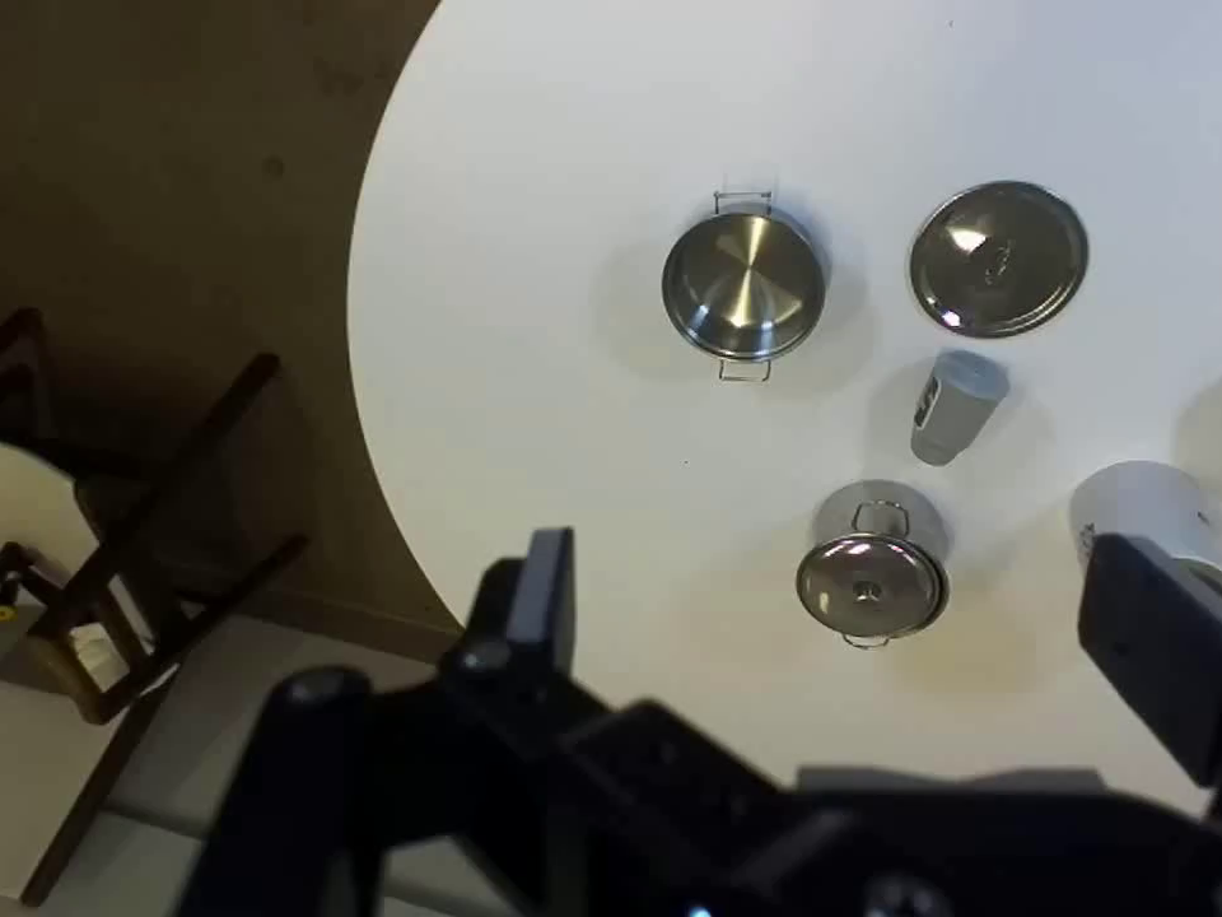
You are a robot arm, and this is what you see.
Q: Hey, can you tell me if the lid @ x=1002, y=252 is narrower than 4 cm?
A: No.
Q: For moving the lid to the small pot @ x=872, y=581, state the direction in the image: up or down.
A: Down.
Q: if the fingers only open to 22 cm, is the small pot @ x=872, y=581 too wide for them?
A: No.
